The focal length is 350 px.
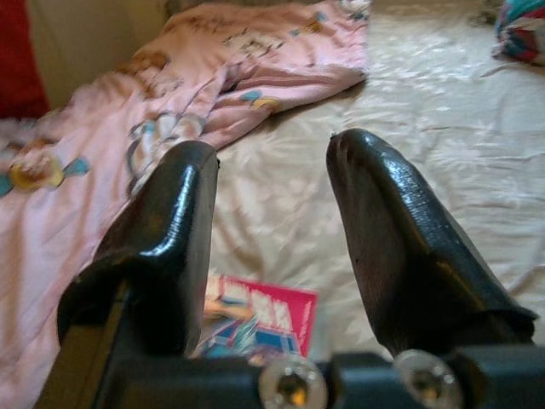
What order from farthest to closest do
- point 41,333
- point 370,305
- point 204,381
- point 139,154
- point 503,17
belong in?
point 503,17 → point 139,154 → point 41,333 → point 370,305 → point 204,381

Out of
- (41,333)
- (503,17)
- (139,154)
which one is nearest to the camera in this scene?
(41,333)

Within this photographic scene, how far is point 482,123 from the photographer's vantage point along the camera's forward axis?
0.630 meters

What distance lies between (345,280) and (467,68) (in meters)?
0.687

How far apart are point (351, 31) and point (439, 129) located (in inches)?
20.39

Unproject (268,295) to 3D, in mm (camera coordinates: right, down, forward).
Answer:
(-3, 101, 373)

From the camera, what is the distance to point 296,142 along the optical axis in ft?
2.024

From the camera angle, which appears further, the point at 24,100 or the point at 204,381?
the point at 24,100

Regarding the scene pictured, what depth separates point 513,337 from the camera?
61 mm

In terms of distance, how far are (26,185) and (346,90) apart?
624 mm

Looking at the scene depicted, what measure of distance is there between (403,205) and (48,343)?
0.402 metres

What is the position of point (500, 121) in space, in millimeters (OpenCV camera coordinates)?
(427, -152, 629)

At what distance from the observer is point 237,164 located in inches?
22.62

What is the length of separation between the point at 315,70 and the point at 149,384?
2.488 feet

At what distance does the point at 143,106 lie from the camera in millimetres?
645

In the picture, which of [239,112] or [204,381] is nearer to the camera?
[204,381]

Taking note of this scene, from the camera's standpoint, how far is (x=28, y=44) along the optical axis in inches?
29.30

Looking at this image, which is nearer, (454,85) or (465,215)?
(465,215)

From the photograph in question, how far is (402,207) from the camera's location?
0.203 ft

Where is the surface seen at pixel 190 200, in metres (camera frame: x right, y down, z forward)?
(-0.016, 0.000, 0.066)

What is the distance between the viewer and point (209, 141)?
599 mm

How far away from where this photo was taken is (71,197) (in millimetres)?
468
